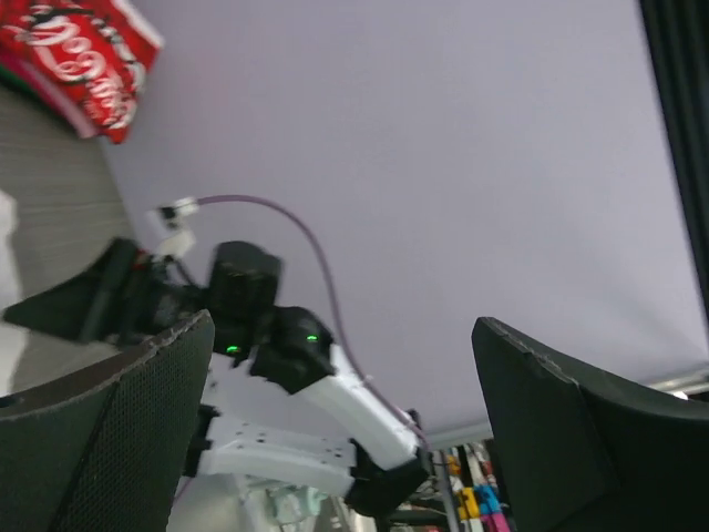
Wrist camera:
In this image, point (660, 166) is behind the red shirt at pixel (72, 55) by roughly 145 mm.
In this image, point (441, 125) is behind point (355, 408) by roughly 250 mm.
In this image, point (147, 190) is behind point (45, 143) by roughly 188 mm.
The z-distance from the camera to point (242, 233) is 801 mm.
Taking depth into account, the red shirt at pixel (72, 55) and point (147, 190) are 280 mm apart.
